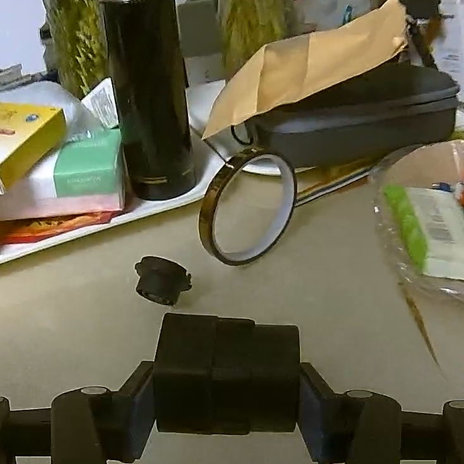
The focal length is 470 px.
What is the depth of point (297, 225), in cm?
39.1
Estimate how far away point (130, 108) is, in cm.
39.1
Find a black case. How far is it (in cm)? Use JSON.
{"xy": [353, 119], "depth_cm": 39.0}
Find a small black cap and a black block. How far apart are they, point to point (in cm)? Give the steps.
Small black cap: at (162, 281), depth ≈ 31.1 cm
Black block: at (227, 377), depth ≈ 10.7 cm
Difference in the image plane ≈ 4.5 cm
Depth difference = 31.1 - 10.7 = 20.4 cm
Distance = √(difference in the image plane² + depth difference²) = √(4.5² + 20.4²) = 20.9 cm
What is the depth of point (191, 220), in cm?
41.0
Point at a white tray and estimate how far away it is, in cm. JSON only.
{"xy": [183, 201], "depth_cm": 40.1}
